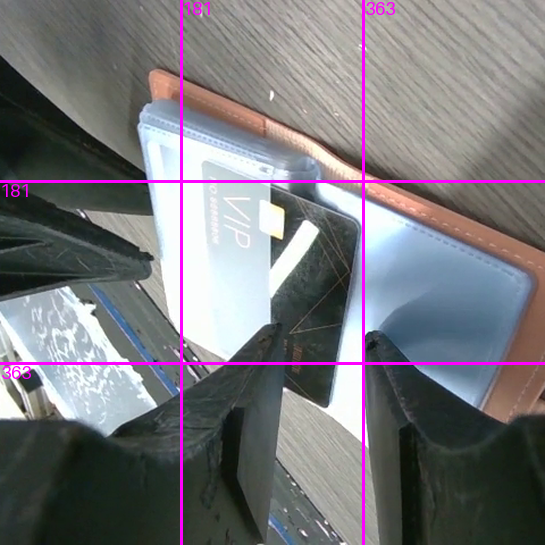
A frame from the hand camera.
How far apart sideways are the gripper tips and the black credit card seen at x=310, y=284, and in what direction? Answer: left 0.003 metres
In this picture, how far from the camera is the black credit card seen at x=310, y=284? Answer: approx. 0.149 metres
